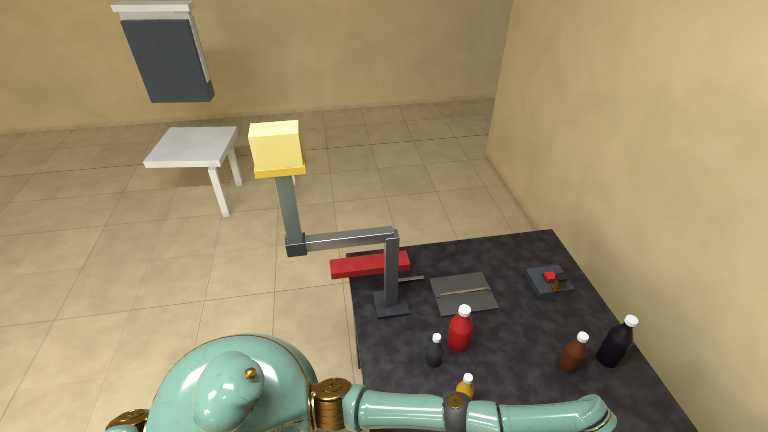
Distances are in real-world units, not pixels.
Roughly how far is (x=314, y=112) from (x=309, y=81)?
334 millimetres

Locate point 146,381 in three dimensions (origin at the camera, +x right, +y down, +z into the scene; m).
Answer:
(-1.214, 0.846, 2.098)

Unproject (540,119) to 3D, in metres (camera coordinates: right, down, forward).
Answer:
(1.058, -0.652, 2.775)

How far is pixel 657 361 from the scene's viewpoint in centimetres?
196.3

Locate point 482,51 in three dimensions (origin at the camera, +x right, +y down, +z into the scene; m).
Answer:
(1.046, -1.747, 4.359)

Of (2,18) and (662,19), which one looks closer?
(662,19)

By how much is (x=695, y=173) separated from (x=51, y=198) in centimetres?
423.5

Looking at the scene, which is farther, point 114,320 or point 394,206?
point 394,206

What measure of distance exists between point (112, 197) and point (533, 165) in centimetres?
327.0

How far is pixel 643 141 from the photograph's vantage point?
74.90 inches

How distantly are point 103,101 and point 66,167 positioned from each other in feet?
2.681

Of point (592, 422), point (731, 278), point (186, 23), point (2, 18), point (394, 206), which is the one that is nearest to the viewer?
point (592, 422)

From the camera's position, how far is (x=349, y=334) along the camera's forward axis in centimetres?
231.0

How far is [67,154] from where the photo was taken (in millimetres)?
3792

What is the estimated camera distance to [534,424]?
2.883 ft

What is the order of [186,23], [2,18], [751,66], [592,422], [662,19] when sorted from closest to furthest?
[592,422] → [751,66] → [662,19] → [186,23] → [2,18]

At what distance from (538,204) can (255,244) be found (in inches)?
79.52

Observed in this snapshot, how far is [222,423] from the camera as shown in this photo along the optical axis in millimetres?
788

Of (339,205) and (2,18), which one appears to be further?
(2,18)

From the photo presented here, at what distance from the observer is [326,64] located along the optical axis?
4175mm

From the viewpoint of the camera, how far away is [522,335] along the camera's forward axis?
143.7 cm

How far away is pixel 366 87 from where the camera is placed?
4.399 metres

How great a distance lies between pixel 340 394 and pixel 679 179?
1.644m
